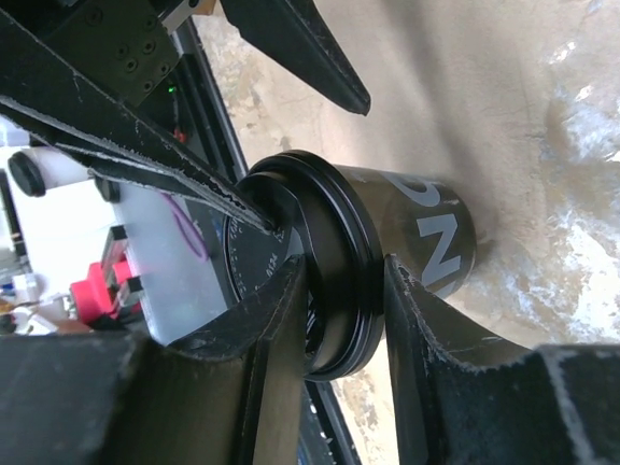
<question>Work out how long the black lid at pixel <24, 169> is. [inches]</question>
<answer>Approximately 3.3 inches.</answer>
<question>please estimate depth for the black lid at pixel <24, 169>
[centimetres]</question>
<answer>Approximately 75.9 centimetres.</answer>
